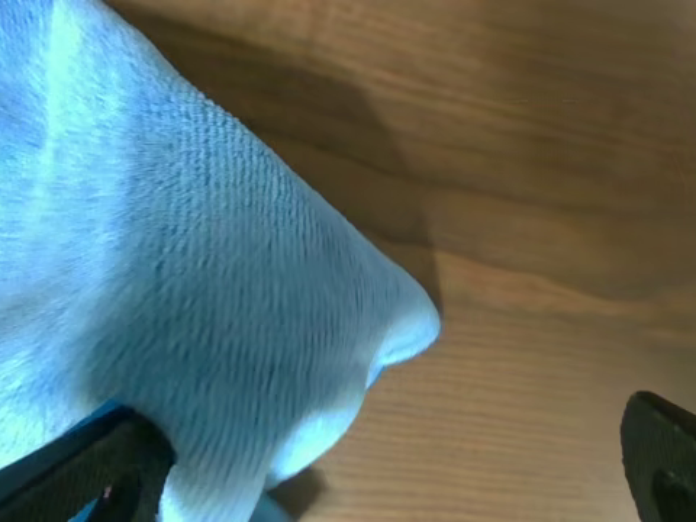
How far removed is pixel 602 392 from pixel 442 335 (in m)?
0.08

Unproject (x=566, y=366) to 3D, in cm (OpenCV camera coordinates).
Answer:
(9.5, 4.5, 19.6)

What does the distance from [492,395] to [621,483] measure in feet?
0.24

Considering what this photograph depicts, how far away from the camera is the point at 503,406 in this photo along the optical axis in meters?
0.19

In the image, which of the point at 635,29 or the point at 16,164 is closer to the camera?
the point at 16,164

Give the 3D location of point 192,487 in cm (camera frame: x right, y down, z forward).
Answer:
(-3.2, 4.7, 10.0)

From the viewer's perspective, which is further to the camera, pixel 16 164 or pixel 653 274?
pixel 653 274

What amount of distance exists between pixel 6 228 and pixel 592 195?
0.727ft

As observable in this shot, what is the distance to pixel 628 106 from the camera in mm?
199

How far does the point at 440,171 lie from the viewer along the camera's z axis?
0.19m

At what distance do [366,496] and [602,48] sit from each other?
0.711 ft

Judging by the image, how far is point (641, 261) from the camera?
0.654ft

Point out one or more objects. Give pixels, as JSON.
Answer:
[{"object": "cloth", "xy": [132, 245]}]

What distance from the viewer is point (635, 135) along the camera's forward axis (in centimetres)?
20.0

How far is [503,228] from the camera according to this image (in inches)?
7.62

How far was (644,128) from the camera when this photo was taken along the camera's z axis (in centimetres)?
20.0

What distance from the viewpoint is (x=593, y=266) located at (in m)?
0.20
